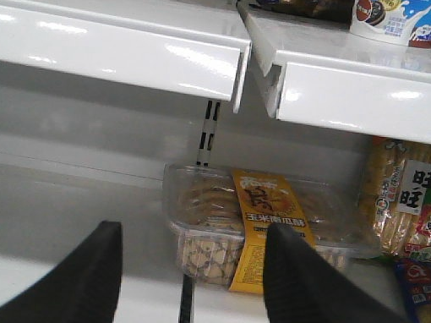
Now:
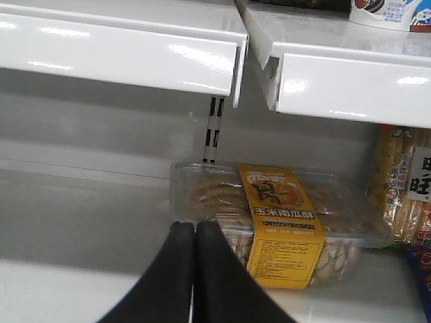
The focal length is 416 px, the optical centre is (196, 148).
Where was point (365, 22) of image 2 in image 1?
[365, 34]
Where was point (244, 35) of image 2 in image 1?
[248, 41]
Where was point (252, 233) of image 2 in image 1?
[243, 238]
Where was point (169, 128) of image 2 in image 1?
[164, 129]
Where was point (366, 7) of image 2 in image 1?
[367, 19]
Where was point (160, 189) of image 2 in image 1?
[152, 190]
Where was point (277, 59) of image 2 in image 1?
[280, 67]
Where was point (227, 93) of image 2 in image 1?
[228, 98]
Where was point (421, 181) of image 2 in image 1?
[411, 194]
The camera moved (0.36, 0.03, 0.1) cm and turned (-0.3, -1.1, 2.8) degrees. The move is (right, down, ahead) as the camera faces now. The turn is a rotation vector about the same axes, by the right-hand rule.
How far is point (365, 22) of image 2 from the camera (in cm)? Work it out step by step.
Same point in image 1: (365, 34)
Lens distortion: small
Corrected for the turn = (365, 34) rotated by (0.3, 1.1, -2.8) degrees = (369, 22)
Parallax in x = 369 - 365 = 4 px, too small to triangulate
Depth by eye ~ 33.2 cm
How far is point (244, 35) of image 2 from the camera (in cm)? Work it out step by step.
Same point in image 1: (248, 41)
Lens distortion: small
Corrected for the turn = (248, 41) rotated by (0.3, 1.1, -2.8) degrees = (251, 36)
Parallax in x = 251 - 244 = 7 px, too small to triangulate
Depth by eye ~ 22.7 cm
